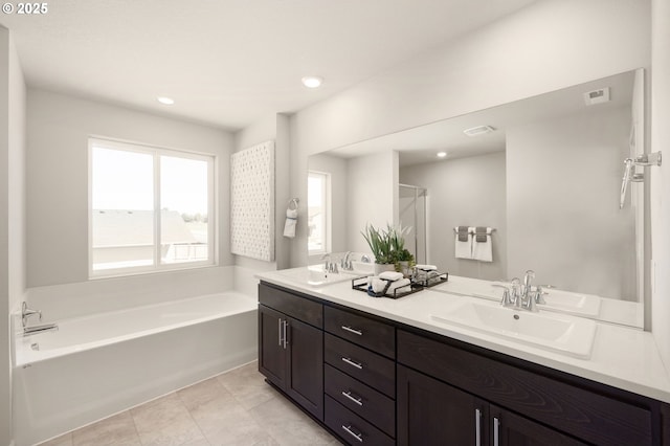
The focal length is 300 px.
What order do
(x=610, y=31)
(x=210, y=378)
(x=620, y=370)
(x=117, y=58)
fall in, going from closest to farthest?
1. (x=620, y=370)
2. (x=610, y=31)
3. (x=117, y=58)
4. (x=210, y=378)

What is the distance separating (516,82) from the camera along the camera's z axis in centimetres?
156

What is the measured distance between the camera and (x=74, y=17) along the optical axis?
164 centimetres

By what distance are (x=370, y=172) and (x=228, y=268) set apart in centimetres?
240

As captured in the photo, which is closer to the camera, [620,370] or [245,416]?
[620,370]

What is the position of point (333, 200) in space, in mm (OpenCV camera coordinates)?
(-14, -203, 2662)

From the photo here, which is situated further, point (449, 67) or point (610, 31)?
point (449, 67)

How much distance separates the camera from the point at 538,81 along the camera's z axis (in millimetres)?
1485

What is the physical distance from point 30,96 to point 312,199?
2.53 metres

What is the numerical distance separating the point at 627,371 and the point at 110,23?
2.80 m

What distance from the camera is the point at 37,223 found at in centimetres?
254

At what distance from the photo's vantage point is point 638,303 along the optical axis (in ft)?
4.08

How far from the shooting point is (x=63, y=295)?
2674mm

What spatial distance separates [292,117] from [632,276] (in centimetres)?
288

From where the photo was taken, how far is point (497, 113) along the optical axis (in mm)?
1643

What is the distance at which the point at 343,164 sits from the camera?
2.59m

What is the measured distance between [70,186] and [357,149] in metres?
2.64

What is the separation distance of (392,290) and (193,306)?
8.73ft

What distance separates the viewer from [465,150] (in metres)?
1.82

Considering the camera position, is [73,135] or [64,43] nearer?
[64,43]

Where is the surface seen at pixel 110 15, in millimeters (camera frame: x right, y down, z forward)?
(-1232, -1140, 1622)

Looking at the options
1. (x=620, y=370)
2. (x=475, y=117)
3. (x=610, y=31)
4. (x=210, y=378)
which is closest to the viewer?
(x=620, y=370)

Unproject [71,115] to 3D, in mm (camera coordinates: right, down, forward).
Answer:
(-2411, -982, 2707)
